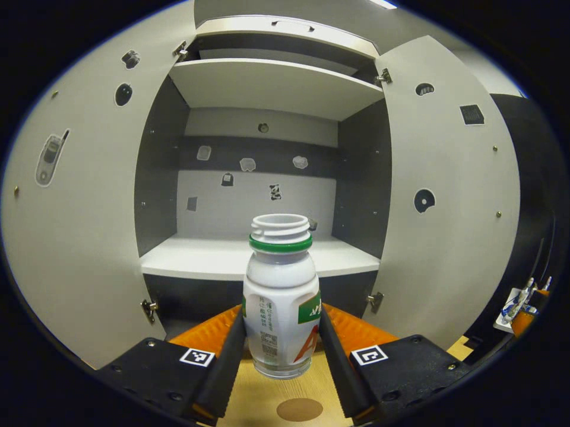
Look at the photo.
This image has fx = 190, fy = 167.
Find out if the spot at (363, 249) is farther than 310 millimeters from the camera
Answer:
yes
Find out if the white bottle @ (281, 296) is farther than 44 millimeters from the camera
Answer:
yes
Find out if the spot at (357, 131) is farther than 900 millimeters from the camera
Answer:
no
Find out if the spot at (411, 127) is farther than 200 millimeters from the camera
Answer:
yes
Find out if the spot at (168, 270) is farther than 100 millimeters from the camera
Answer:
yes
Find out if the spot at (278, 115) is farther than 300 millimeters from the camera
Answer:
yes
